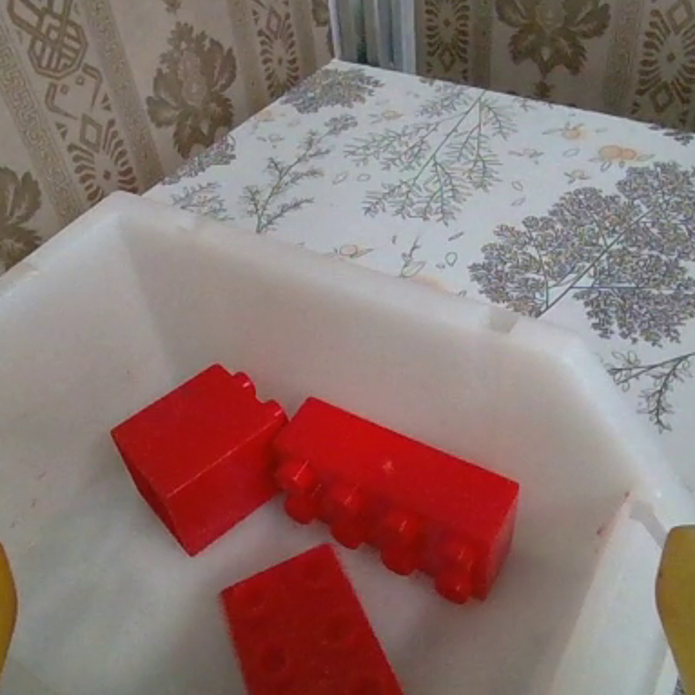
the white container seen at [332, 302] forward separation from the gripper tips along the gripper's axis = 3.5in
